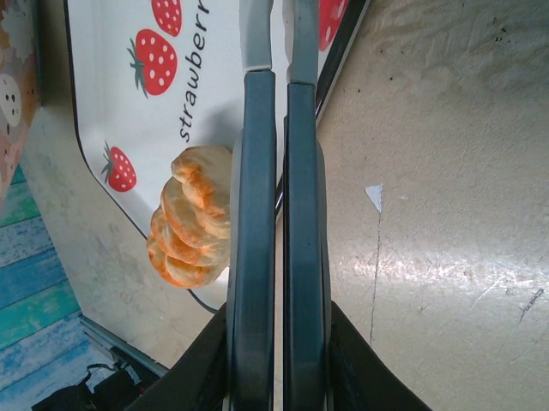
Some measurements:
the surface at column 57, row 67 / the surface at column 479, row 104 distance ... 0.43m
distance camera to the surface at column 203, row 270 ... 0.23m
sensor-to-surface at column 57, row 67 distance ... 0.38m
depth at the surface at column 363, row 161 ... 0.16m
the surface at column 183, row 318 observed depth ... 0.38m
